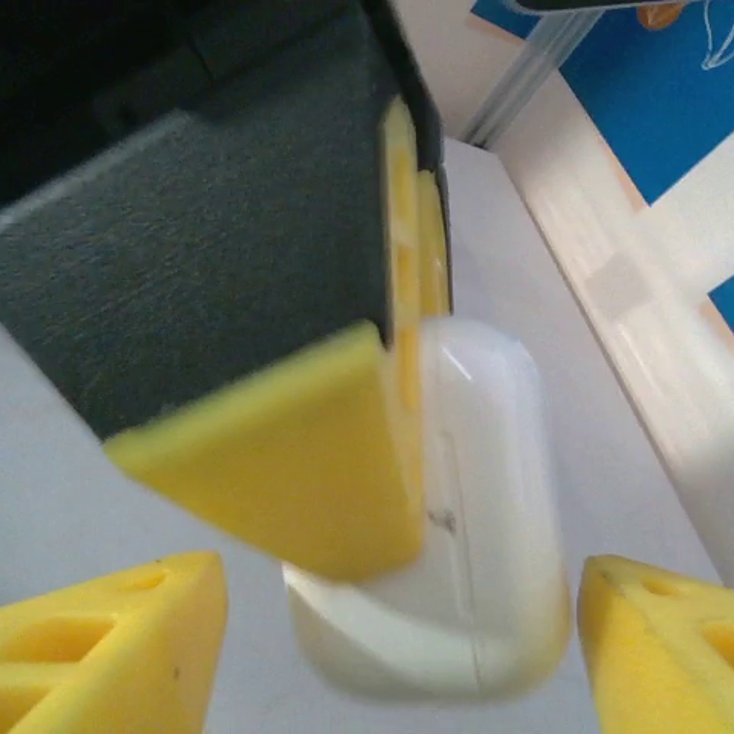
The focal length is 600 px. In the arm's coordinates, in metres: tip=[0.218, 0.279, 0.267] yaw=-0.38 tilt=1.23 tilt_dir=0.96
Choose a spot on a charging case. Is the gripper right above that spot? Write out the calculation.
Charging case: at (482, 506)
Where the gripper would land: (403, 581)
Error right in the image ~ 0.000 m
Error up in the image ~ 0.004 m
Image right, in the arm's axes = (cos(yaw), sin(yaw)) = (cos(-0.38), sin(-0.38)) = (0.929, -0.371)
Image up, in the arm's axes = (-sin(yaw), cos(yaw)) = (0.371, 0.929)
Move = error right * image right + error up * image up = 0.000 * (0.929, -0.371) + 0.004 * (0.371, 0.929) = (0.001, 0.004) m
Goal = tip + move = (0.218, 0.279) + (0.001, 0.004) = (0.219, 0.283) m
Distance to move = sqrt(0.001**2 + 0.004**2) = 0.004 m
Lined up (within 0.02 m)? 0.004 < 0.02, so yes
